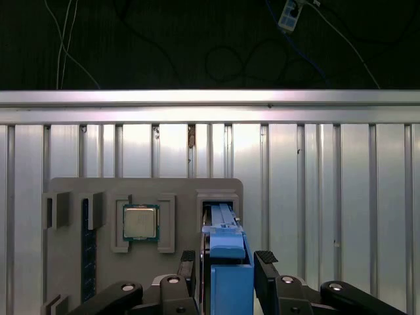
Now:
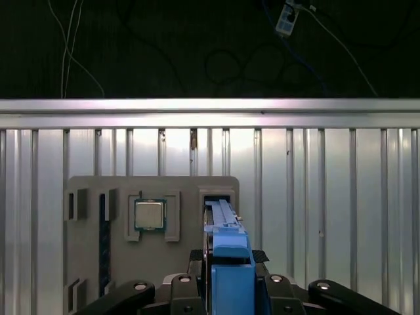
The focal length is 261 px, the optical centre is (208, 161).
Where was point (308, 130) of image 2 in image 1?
[321, 125]
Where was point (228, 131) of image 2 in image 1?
[230, 127]
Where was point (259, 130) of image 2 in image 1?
[266, 126]
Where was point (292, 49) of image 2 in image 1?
[295, 45]
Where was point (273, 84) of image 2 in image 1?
[275, 82]
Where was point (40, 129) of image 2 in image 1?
[17, 125]
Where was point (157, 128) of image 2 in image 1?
[150, 123]
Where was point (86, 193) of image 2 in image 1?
[68, 198]
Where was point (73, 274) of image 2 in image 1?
[54, 290]
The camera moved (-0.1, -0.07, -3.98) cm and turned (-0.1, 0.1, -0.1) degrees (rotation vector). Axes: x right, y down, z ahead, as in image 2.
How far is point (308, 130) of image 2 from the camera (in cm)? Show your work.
Match in image 1: (321, 125)
Lens distortion: small
Corrected for the turn = (321, 125) rotated by (0.1, -0.1, 0.1) degrees = (321, 125)
Disparity in x = 321 − 308 = 13 px
Pixels from centre = 321 − 208 = 113 px
Depth = (focal length × move right − pixels from centre × move ahead) / disparity = (261 × (-0.1) − 113 × (-3.98)) / 13 = (-26.1 − (-449.74)) / 13 = 423.64 / 13 = 32.6 cm
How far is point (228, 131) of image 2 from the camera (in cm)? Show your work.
Match in image 1: (230, 127)
Lens distortion: small
Corrected for the turn = (230, 127) rotated by (0.1, -0.1, 0.1) degrees = (230, 127)
Disparity in y = 127 − 131 = -4 px, too small to triangulate
Estimated depth ≈ 32.9 cm
